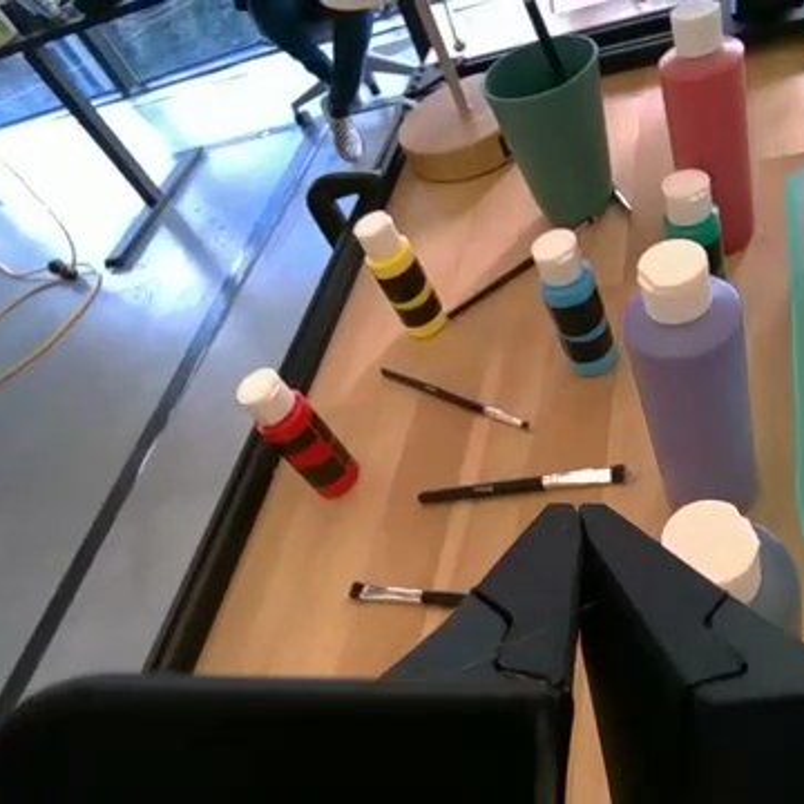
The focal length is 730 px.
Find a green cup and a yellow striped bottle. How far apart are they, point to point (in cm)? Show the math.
Green cup: at (546, 110), depth ~ 49.5 cm
Yellow striped bottle: at (391, 257), depth ~ 50.3 cm
Offset in the image plane ~ 14.6 cm
Depth offset = 50.3 - 49.5 = 0.8 cm
Total distance = sqrt(offset in the image plane**2 + depth offset**2) = sqrt(14.6**2 + 0.8**2) = 14.6 cm
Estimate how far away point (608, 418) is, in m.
0.452
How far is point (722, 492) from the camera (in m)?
0.359
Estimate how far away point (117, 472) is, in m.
1.958
